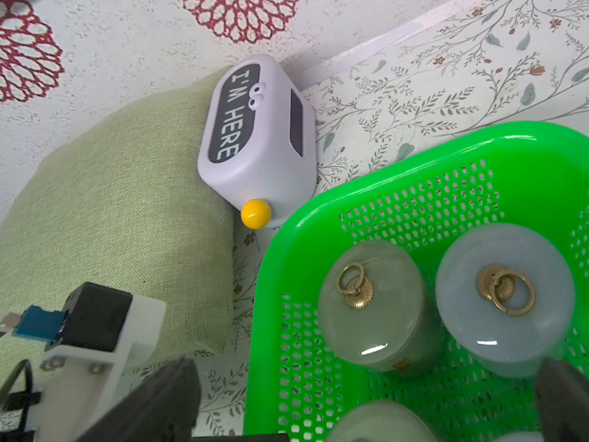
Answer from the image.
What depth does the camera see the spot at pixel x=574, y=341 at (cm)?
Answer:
25 centimeters
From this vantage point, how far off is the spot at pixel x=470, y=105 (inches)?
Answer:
15 inches
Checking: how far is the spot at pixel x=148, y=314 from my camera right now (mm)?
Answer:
250 millimeters
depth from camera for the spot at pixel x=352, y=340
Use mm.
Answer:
253 millimeters
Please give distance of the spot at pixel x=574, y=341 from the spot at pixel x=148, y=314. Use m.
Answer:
0.29 meters
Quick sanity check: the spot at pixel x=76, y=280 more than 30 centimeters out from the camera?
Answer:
Yes
